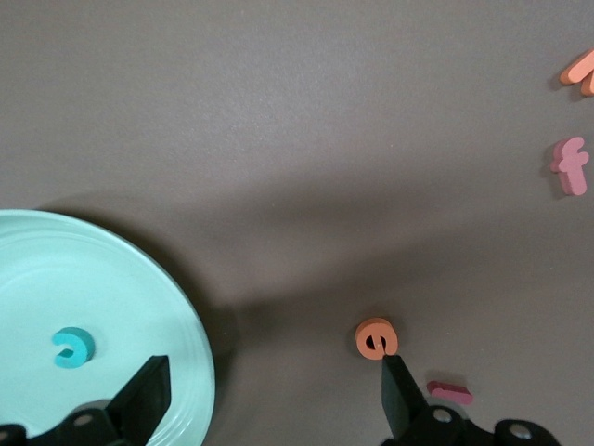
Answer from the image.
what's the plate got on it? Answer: there's a small blue curved piece, like a letter, on the plate.
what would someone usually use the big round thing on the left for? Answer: serving or eating food
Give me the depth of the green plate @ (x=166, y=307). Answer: 0.216 m
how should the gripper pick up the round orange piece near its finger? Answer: close the fingers gently around its outer edges, since it's small and lies low on the table.
